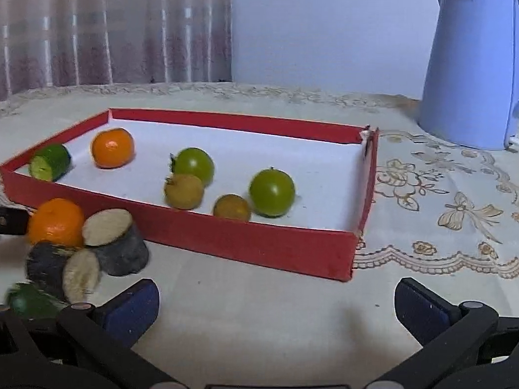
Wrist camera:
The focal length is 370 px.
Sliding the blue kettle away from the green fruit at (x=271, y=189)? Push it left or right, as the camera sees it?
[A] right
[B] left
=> A
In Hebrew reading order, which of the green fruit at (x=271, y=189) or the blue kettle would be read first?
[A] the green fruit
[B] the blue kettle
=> B
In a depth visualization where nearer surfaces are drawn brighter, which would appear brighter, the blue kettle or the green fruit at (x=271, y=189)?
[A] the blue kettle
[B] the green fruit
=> B
